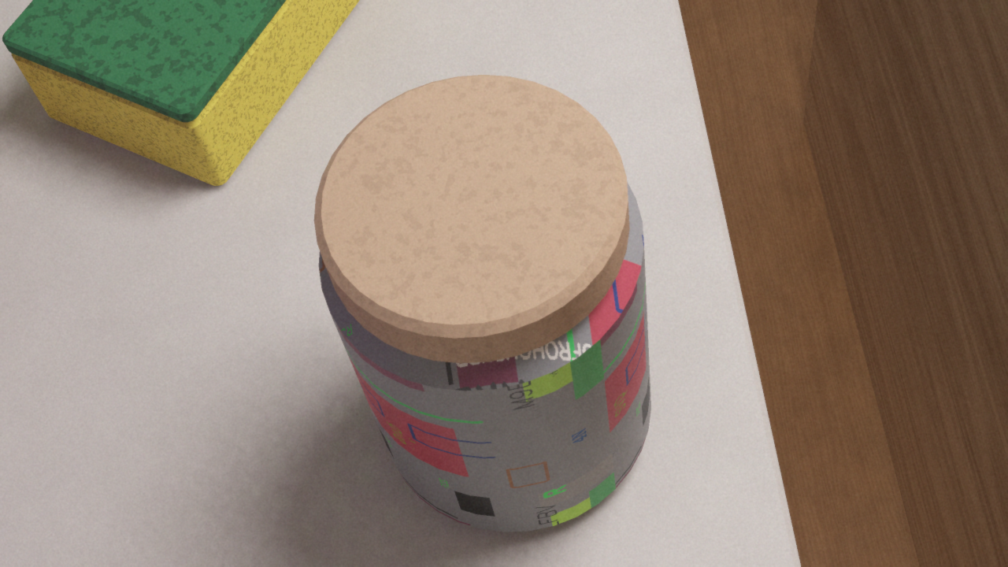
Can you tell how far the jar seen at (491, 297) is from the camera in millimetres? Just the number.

294

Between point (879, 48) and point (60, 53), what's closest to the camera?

point (60, 53)

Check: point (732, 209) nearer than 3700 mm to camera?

yes

